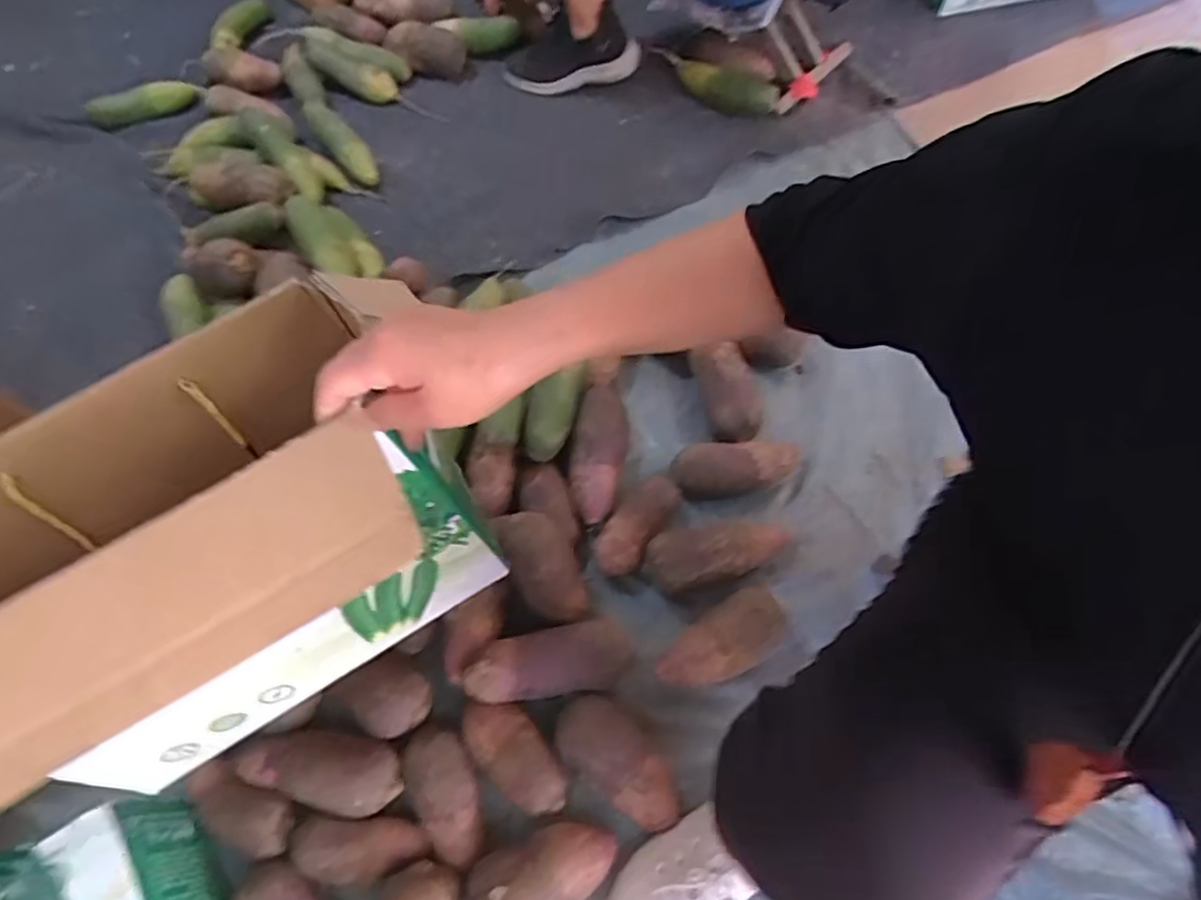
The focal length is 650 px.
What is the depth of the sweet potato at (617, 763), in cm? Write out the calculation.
Endpoints: (561, 711), (680, 816)
Physical span ≈ 16.2 cm
Apparent span = √((680 - 561)² + (816 - 711)²) = 159 px
Depth = focal length × physical span / apparent span = 650 × 16.2 / 159 = 66.2 cm
